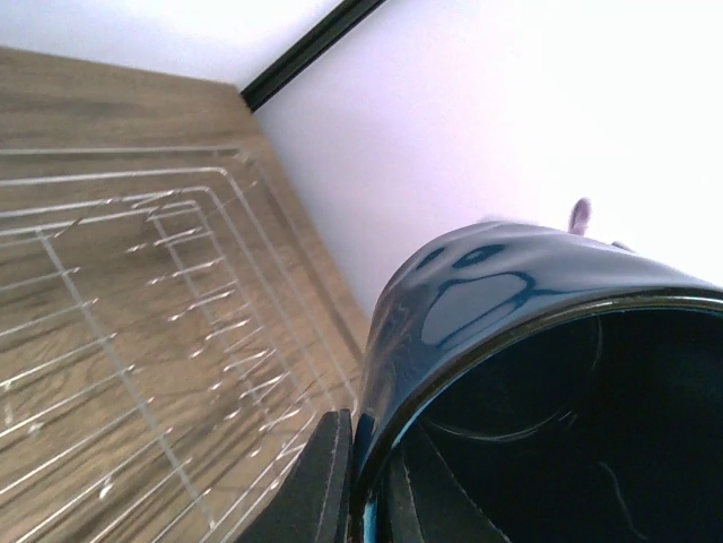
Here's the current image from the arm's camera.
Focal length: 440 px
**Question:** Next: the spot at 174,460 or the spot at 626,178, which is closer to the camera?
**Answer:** The spot at 174,460

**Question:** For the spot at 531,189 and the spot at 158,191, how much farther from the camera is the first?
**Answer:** 15.1 cm

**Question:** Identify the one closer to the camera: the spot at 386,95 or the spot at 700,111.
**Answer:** The spot at 700,111

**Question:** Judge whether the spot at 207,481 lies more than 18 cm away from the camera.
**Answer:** Yes

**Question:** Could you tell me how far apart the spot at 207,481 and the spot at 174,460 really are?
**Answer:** 3.8 cm

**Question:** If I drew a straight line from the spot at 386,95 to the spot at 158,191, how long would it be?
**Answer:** 37.5 cm

